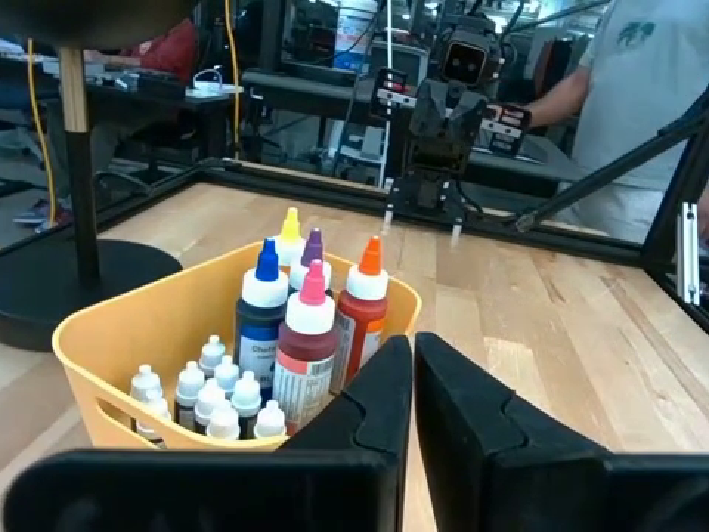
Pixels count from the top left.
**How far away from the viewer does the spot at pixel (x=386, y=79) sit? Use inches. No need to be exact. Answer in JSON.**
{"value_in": 22}

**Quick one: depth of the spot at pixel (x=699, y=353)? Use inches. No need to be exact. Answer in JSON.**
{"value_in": 20}

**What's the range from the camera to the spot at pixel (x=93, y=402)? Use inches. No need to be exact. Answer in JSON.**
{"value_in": 9}

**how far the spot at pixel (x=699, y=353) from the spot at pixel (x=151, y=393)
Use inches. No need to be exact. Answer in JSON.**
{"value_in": 21}

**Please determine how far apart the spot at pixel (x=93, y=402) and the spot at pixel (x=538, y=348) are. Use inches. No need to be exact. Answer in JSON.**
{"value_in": 14}

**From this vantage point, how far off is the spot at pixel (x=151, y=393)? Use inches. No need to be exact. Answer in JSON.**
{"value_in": 10}

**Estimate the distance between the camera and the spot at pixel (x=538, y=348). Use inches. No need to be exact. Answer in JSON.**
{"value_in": 18}

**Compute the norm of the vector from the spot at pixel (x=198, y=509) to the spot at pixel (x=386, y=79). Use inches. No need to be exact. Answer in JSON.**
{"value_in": 23}

